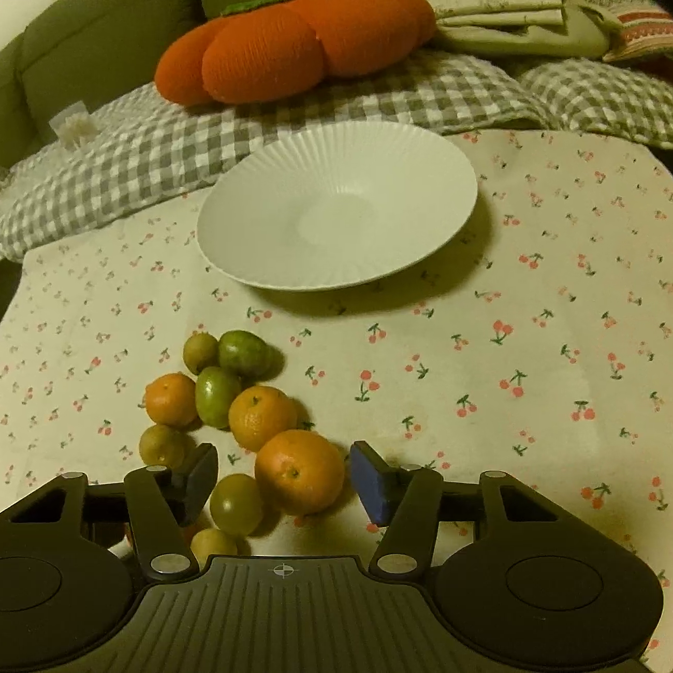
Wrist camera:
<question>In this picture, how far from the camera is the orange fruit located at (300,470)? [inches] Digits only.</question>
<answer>6.4</answer>
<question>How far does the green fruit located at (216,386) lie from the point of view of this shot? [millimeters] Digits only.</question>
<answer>212</answer>
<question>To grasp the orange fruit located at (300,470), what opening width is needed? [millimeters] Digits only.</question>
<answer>40</answer>
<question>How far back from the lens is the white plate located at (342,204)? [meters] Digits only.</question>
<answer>0.297</answer>
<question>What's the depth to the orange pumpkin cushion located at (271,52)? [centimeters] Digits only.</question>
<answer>28.2</answer>
